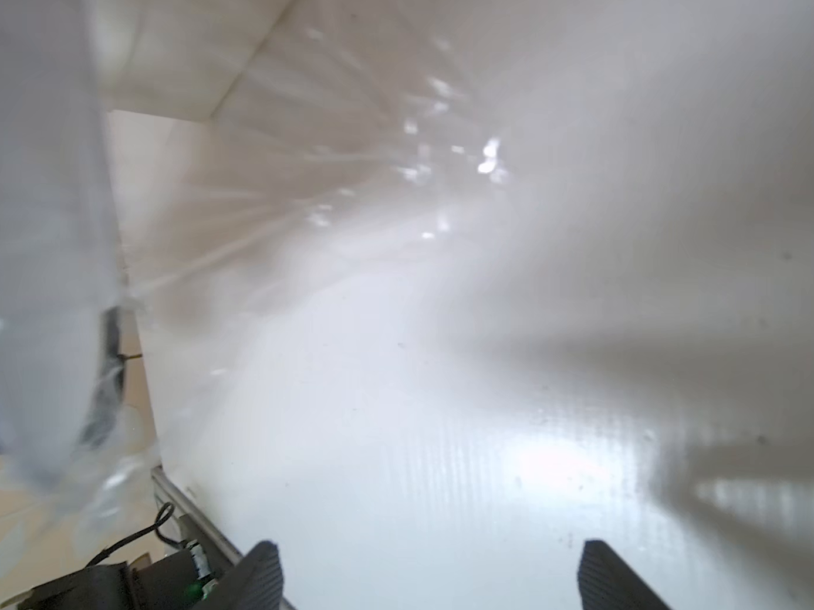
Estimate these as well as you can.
Operator: How much more forward travel do the fingers need to be level with the plastic wrap at (x=352, y=123)?
Robot: Around 11.6 centimetres
Operator: Does the end effector have to travel left to line up with the plastic wrap at (x=352, y=123)?
Robot: Yes
Operator: image from the wrist: is it up or down to get on the plastic wrap at (x=352, y=123)
Robot: Up
